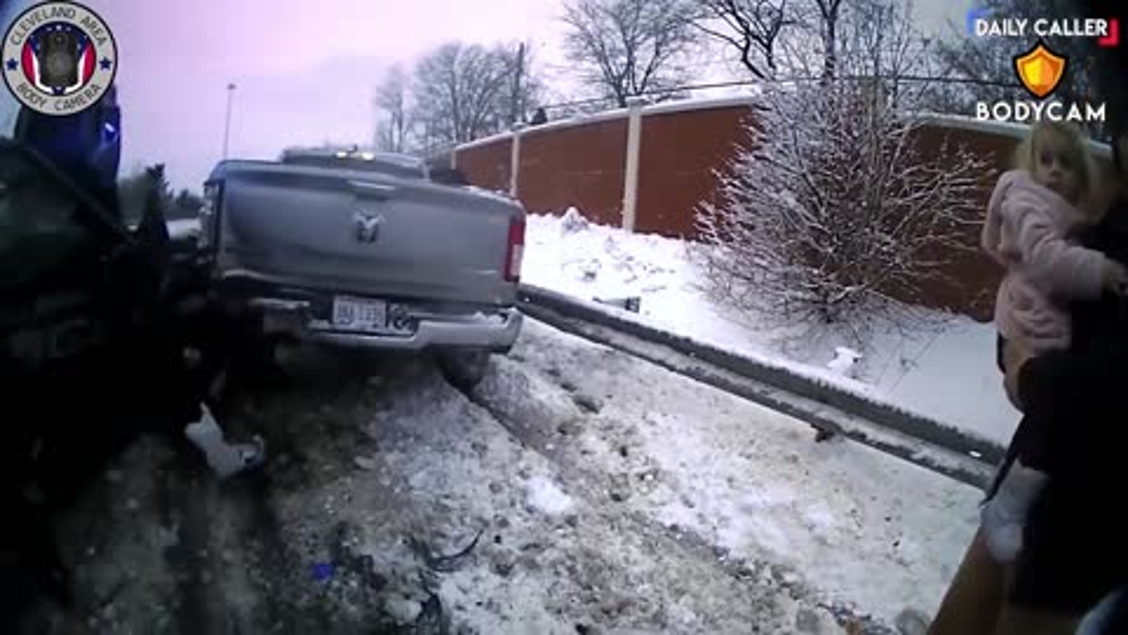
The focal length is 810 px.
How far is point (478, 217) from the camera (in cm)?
505.9
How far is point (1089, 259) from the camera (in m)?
2.835
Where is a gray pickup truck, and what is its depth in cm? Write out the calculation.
Pixel: (367, 255)
Edges: (203, 212), (515, 295)
Span in pixels = sqrt((515 - 203)**2 + (295 - 212)**2) = 323 px
True span ~ 186.7 cm
Depth = focal length * true span / span in pixels = 810 * 186.7 / 323 = 468.2 cm
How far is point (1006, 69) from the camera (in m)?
3.159
